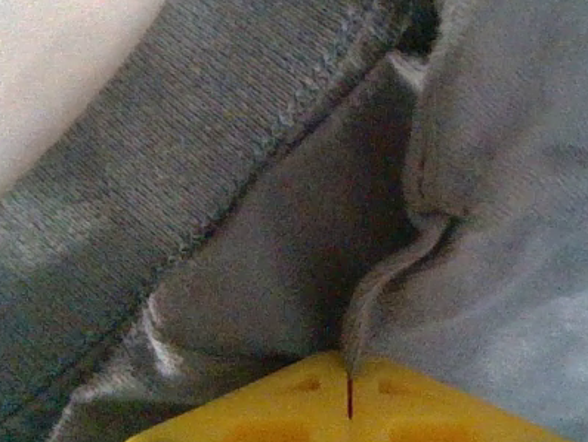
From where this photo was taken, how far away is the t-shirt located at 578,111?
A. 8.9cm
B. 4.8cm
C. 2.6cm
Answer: A.
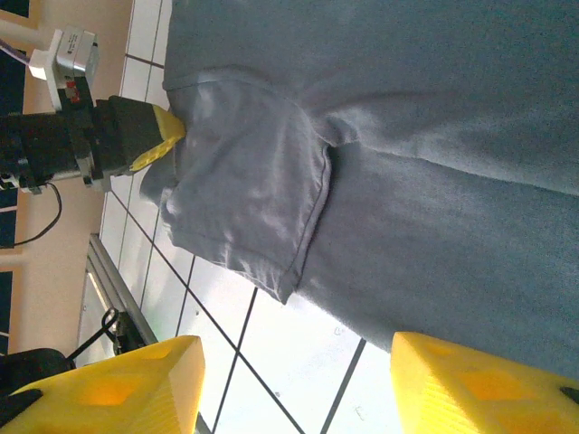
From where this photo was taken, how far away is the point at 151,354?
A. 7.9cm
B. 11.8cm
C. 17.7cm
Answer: A.
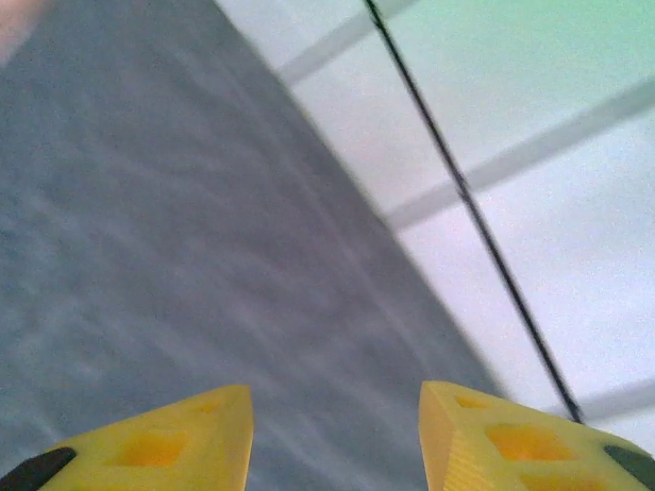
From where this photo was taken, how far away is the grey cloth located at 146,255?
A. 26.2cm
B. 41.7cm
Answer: A.
